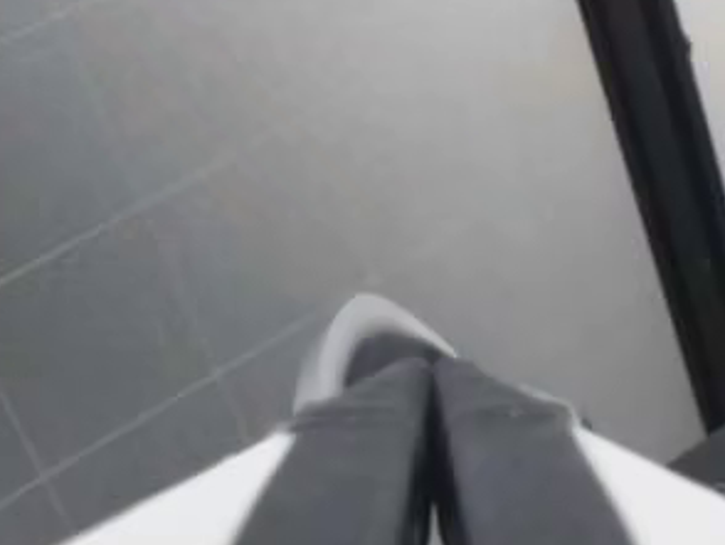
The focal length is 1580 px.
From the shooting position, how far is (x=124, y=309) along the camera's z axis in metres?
0.383

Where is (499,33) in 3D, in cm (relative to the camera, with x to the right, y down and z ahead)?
(3.8, -6.6, 43.7)

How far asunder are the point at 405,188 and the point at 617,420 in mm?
109

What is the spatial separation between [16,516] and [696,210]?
0.215 m

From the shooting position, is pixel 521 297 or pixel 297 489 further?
pixel 521 297

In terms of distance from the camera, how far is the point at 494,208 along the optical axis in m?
0.443

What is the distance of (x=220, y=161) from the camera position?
39.2 cm

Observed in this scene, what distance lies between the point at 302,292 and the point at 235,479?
323mm

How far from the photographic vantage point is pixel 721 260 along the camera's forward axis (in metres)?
0.467

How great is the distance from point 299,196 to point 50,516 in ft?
0.333

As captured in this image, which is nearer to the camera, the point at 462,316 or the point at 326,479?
the point at 326,479

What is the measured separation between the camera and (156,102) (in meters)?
0.381

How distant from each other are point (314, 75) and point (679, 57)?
0.113m

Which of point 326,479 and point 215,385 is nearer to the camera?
point 326,479

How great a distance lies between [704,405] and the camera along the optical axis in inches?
19.37

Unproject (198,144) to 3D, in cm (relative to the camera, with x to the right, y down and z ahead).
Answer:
(-4.0, -3.1, 38.8)

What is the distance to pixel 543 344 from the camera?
0.461 meters

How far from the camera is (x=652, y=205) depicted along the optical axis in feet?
1.538

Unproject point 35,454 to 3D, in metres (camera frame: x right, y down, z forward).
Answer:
(-0.077, 0.043, 0.375)

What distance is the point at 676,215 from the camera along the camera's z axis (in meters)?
0.466

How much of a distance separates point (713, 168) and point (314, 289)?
0.430 ft
